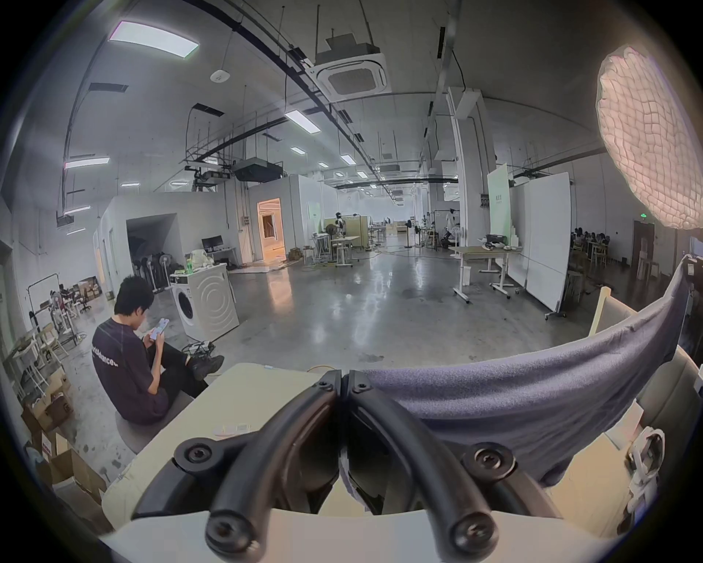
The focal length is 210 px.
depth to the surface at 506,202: 9 ft
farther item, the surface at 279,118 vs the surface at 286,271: the surface at 286,271
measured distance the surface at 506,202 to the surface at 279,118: 16 ft
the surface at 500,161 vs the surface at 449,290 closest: the surface at 449,290
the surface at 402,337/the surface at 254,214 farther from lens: the surface at 254,214
